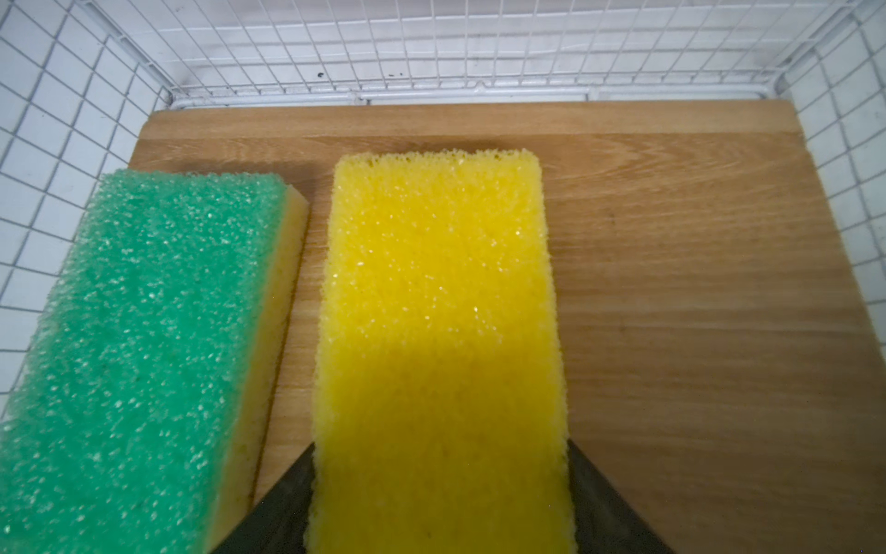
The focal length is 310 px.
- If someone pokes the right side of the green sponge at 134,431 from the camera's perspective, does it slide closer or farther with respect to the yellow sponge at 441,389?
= farther
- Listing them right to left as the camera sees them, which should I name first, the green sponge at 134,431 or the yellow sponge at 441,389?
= the yellow sponge
